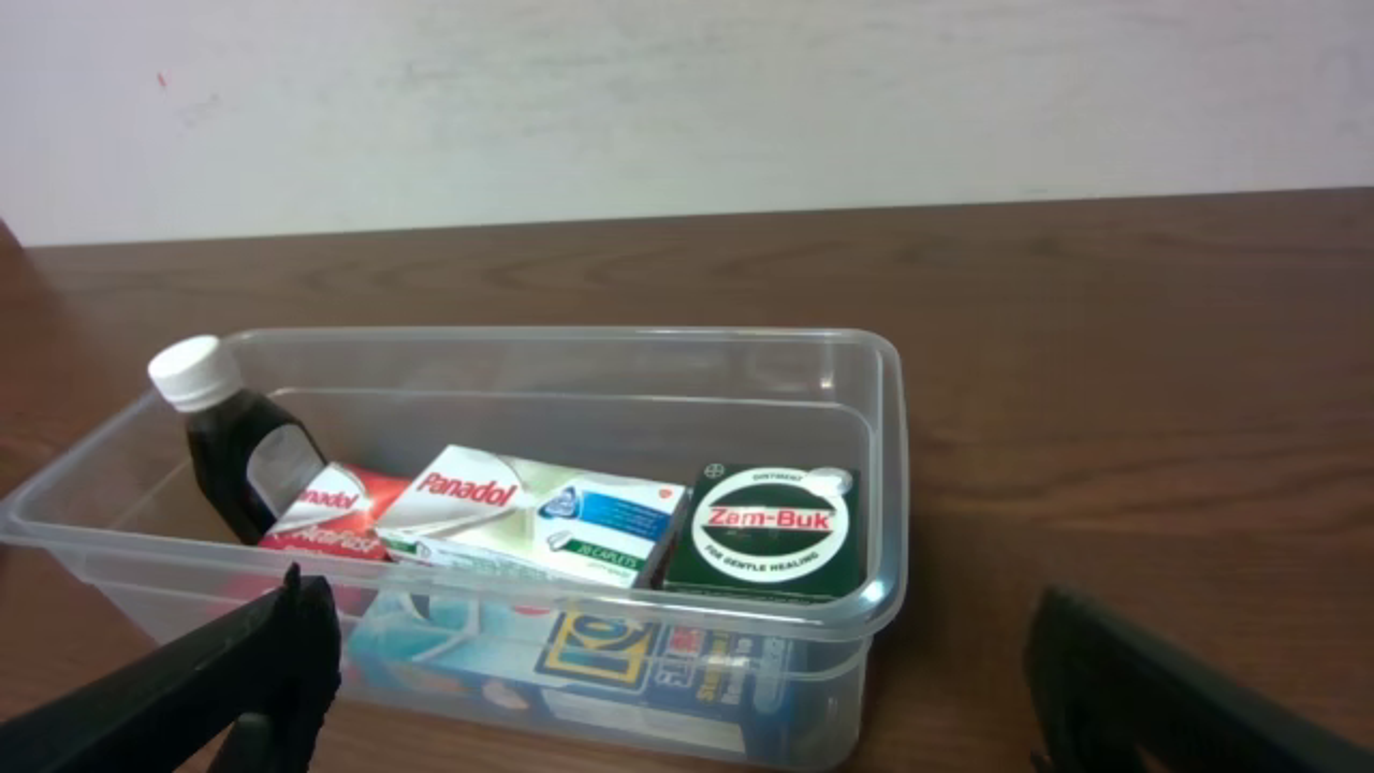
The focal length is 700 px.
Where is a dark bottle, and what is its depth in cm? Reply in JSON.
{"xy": [254, 454], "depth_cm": 31.3}
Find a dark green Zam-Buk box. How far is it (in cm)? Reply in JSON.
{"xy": [769, 546], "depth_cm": 24.1}
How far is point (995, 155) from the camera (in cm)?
53.8
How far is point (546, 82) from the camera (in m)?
0.582
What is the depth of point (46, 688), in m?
0.299
